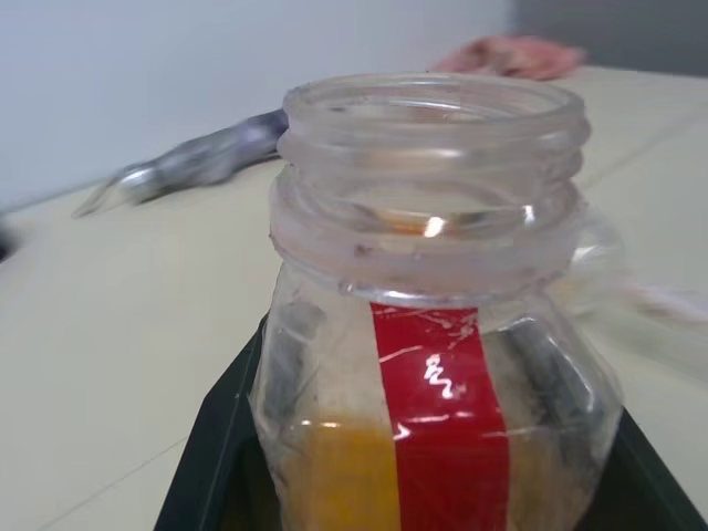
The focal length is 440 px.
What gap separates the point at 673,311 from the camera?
0.239 meters

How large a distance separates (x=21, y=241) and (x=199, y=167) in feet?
0.561

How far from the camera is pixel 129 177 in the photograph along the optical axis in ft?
1.384

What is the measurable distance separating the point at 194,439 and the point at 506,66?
669 millimetres

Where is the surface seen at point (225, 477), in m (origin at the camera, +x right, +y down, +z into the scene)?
(-0.017, 0.027, 0.056)

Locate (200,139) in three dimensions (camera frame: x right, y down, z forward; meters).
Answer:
(-0.157, -0.131, 0.446)

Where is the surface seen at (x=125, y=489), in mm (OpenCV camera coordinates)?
(-103, 99, 194)

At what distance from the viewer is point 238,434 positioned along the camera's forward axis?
62mm

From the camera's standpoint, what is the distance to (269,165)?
47.3cm

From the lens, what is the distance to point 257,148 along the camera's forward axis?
18.64 inches

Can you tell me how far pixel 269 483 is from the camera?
0.064m

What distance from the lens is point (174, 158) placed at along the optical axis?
1.422 feet

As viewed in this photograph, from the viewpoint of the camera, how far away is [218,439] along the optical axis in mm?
61

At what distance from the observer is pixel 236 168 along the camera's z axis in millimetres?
473
